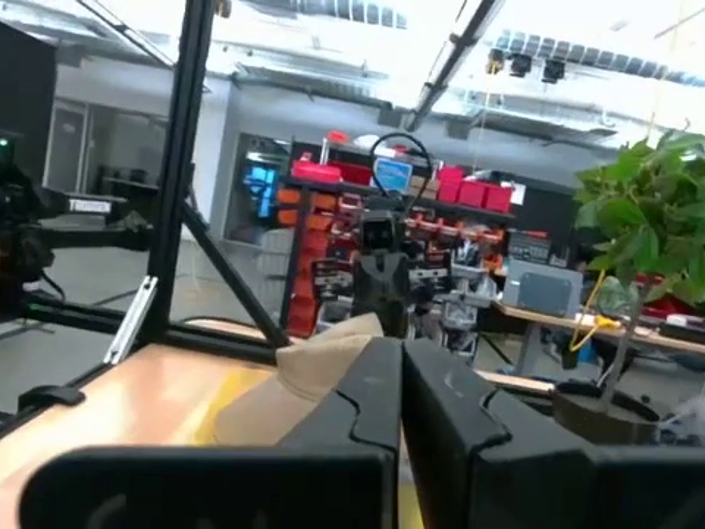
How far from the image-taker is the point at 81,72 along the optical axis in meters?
4.100

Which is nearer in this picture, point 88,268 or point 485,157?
point 88,268

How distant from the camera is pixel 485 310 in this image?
2.221 metres

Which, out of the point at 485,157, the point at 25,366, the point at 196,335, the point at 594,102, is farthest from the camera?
the point at 485,157

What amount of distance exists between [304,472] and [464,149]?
14.064 ft

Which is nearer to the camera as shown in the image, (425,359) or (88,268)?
(425,359)

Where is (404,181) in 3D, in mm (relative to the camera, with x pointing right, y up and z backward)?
(228, 364, -2098)

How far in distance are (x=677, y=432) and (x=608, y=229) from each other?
221.4cm

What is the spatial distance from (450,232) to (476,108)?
239.0cm

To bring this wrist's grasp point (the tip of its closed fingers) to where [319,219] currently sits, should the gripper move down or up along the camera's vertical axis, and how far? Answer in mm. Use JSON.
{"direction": "up", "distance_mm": 234}

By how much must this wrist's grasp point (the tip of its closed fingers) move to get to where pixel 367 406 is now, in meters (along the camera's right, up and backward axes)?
(-0.008, -0.002, 0.041)

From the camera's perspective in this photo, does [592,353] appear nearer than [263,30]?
Yes

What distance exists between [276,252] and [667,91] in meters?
3.187

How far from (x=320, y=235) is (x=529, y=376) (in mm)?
1262

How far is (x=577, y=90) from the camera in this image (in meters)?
3.632

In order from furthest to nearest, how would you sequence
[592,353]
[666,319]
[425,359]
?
1. [592,353]
2. [666,319]
3. [425,359]

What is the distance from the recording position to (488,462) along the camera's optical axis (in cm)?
5.4

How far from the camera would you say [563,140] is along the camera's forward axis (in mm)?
3949

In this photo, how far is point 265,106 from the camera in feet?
14.433

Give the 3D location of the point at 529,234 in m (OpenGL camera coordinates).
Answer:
(1.430, 0.243, -3.857)

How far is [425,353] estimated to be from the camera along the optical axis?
0.291ft

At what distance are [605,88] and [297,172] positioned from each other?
2.638m

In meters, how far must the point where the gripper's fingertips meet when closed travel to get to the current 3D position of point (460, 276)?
2.047

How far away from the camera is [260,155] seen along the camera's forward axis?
440.7cm

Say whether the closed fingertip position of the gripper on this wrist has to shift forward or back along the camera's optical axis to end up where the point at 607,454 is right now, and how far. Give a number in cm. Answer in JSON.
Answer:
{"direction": "back", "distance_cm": 7.5}

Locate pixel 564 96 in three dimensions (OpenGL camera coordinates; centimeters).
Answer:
(164.4, 130.3, -368.5)

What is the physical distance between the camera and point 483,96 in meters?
3.969
